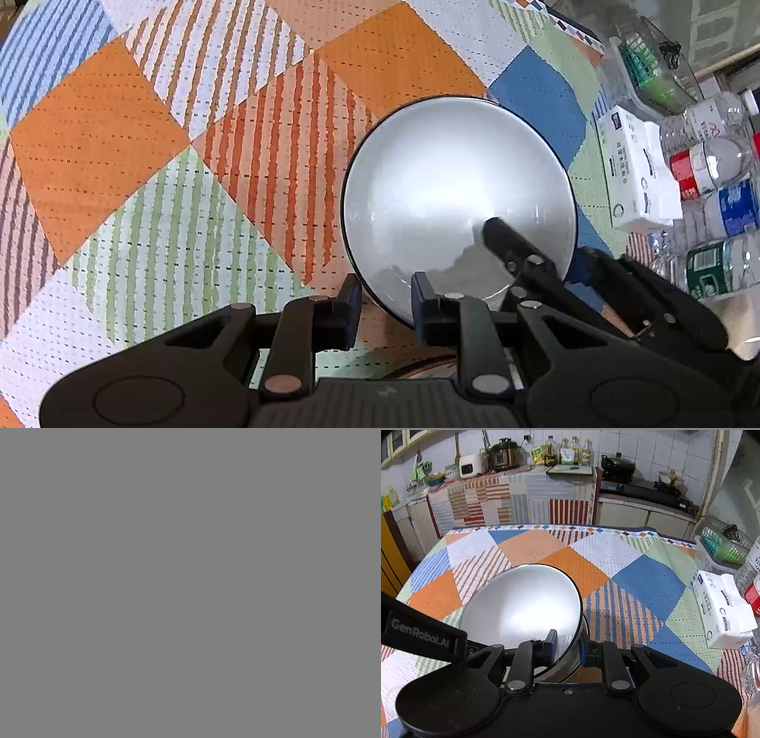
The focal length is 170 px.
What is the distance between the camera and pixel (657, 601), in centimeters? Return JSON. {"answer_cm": 27.2}
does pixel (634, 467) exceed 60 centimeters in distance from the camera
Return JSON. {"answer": true}
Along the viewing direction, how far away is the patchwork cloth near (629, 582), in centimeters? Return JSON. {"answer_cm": 30.1}
